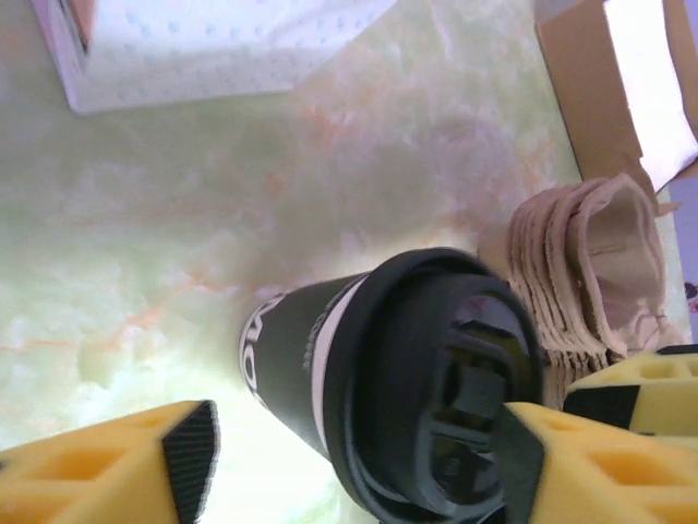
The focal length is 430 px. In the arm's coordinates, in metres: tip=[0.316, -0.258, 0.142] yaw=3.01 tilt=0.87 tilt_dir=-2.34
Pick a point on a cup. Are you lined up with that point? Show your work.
Cup: at (289, 355)
Where the gripper would land, going straight down: (194, 357)
Error right in the image: about 0.014 m
Error up in the image: about 0.005 m
Image right, in the arm's axes = (cos(yaw), sin(yaw)) = (cos(3.01), sin(3.01)) = (-0.991, 0.131)
Image up, in the arm's axes = (-sin(yaw), cos(yaw)) = (-0.131, -0.991)
Move = error right * image right + error up * image up = 0.014 * (-0.991, 0.131) + 0.005 * (-0.131, -0.991) = (-0.015, -0.003) m
New position = tip + move = (0.316, -0.258) + (-0.015, -0.003) = (0.301, -0.261) m
Distance to move = sqrt((-0.015)^2 + (-0.003)^2) = 0.015 m
Lined up (within 0.02 m)? 0.015 < 0.02, so yes
